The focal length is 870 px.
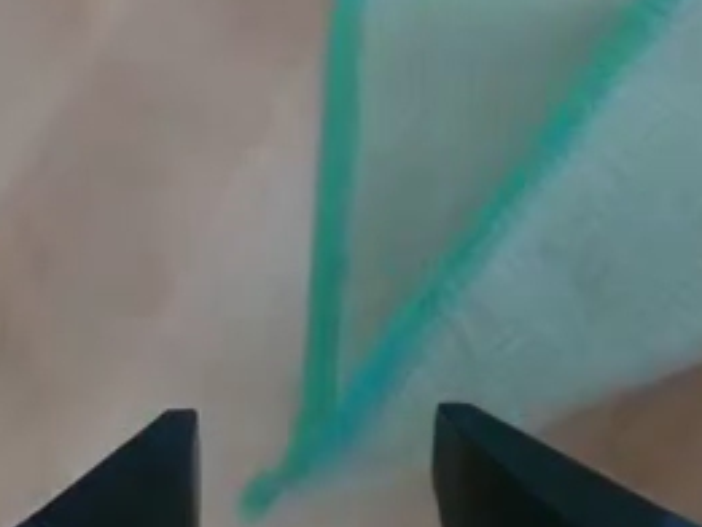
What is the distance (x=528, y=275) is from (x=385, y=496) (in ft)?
0.139

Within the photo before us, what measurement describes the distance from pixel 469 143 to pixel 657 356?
44 millimetres

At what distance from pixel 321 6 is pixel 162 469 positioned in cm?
9.1

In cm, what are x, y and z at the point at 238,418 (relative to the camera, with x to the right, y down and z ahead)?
(-2.0, 2.6, 14.7)

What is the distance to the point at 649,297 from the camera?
0.142 meters

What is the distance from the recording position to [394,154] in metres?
0.146

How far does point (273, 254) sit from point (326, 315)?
0.014m

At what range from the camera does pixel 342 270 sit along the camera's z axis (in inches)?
5.75

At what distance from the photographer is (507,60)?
145mm

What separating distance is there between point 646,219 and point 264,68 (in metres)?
0.066

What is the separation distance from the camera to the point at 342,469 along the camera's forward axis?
0.475ft

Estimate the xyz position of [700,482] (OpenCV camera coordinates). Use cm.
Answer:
(5.3, 3.4, 14.0)

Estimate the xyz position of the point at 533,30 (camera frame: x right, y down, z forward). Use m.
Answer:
(0.028, -0.037, 0.145)

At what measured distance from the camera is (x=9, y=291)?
0.152m

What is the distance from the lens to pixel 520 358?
143mm

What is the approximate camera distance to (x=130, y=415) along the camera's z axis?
0.487ft

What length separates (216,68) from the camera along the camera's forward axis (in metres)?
0.150
